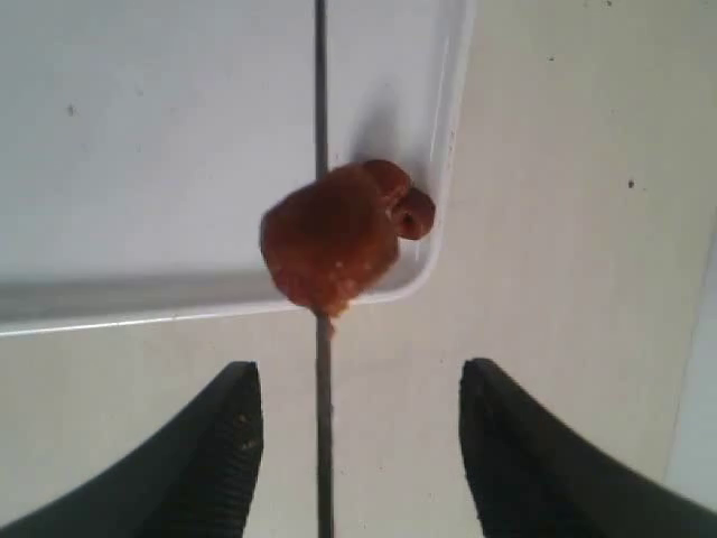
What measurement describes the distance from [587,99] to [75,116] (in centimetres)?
28.6

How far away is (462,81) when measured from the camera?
297 mm

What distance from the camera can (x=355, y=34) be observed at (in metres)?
0.265

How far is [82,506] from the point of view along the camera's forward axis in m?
0.067

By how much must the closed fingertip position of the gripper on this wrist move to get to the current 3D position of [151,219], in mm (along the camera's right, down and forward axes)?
(-92, -47, 125)

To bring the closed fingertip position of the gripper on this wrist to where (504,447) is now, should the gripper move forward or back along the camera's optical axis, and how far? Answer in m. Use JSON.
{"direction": "back", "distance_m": 0.029}

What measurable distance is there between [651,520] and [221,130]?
22.4 cm

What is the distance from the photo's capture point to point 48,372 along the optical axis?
0.795ft

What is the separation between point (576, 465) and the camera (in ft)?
0.251

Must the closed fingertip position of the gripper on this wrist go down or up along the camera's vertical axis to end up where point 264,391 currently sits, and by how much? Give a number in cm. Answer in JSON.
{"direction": "down", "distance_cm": 4.2}

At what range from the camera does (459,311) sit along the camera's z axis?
0.343 m

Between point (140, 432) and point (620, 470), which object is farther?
point (140, 432)

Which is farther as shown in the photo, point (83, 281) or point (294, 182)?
point (294, 182)

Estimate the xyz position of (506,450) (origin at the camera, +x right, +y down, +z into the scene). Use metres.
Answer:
(0.024, 0.033, 0.090)

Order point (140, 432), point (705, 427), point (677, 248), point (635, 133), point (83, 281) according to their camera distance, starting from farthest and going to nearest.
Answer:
1. point (705, 427)
2. point (677, 248)
3. point (635, 133)
4. point (140, 432)
5. point (83, 281)

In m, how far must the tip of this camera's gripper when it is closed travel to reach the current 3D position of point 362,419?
0.221

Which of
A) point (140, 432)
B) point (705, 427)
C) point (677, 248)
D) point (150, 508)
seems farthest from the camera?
point (705, 427)

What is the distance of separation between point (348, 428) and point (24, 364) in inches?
6.83

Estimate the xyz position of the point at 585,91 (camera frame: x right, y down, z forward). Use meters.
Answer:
(0.141, -0.097, 0.342)

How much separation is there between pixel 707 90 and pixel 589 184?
12.3 centimetres

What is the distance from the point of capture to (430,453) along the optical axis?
364 mm

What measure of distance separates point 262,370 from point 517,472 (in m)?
0.220

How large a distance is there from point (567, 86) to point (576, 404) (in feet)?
0.780

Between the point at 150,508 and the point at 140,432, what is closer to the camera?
the point at 150,508

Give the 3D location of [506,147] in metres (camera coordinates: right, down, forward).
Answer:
(0.088, -0.060, 0.326)

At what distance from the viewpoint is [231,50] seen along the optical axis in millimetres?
241

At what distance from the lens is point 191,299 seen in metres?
0.262
